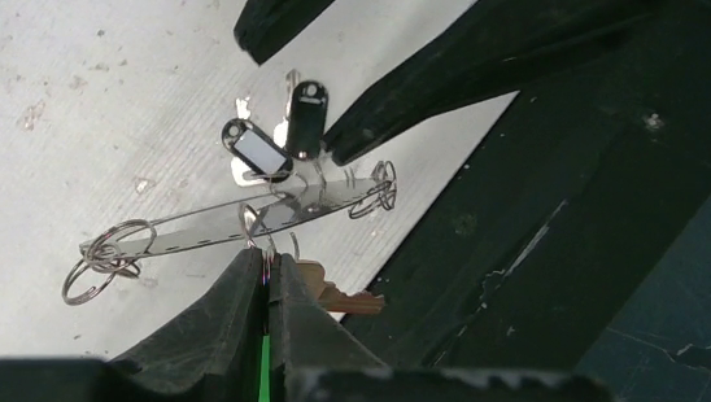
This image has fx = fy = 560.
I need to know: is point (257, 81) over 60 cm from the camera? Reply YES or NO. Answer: NO.
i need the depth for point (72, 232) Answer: 32.5 cm.
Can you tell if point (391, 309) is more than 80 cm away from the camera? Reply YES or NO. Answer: NO.
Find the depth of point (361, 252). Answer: 34.8 cm.
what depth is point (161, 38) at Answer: 32.7 cm.
